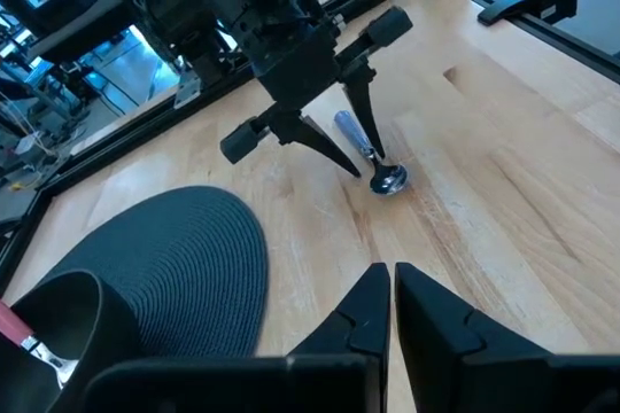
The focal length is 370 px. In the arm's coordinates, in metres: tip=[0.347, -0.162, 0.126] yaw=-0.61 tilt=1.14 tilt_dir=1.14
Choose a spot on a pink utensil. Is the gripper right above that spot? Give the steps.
Pink utensil: pixel (4, 316)
Spot straight below the gripper: (462, 400)
Error right in the picture: about -0.331 m
Error up in the picture: about 0.080 m
Picture right, in the arm's axes = (cos(yaw), sin(yaw)) = (cos(-0.61), sin(-0.61)) = (0.820, -0.573)
Picture up, in the arm's axes = (-sin(yaw), cos(yaw)) = (0.573, 0.820)
Move = error right * picture right + error up * picture up = -0.331 * (0.820, -0.573) + 0.080 * (0.573, 0.820) = (-0.226, 0.255) m
New position = tip + move = (0.347, -0.162) + (-0.226, 0.255) = (0.121, 0.093) m
Length of the move = sqrt((-0.226)^2 + 0.255^2) = 0.341 m
Lined up (within 0.02 m)? 0.341 >= 0.02, so no
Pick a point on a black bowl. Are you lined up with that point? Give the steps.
Black bowl: pixel (76, 313)
Spot straight below the gripper: (462, 400)
Error right in the picture: about -0.291 m
Error up in the picture: about 0.088 m
Picture right, in the arm's axes = (cos(yaw), sin(yaw)) = (cos(-0.61), sin(-0.61)) = (0.820, -0.573)
Picture up, in the arm's axes = (-sin(yaw), cos(yaw)) = (0.573, 0.820)
Move = error right * picture right + error up * picture up = -0.291 * (0.820, -0.573) + 0.088 * (0.573, 0.820) = (-0.188, 0.239) m
New position = tip + move = (0.347, -0.162) + (-0.188, 0.239) = (0.159, 0.077) m
Length of the move = sqrt((-0.188)^2 + 0.239^2) = 0.304 m
Lined up (within 0.02 m)? 0.304 >= 0.02, so no
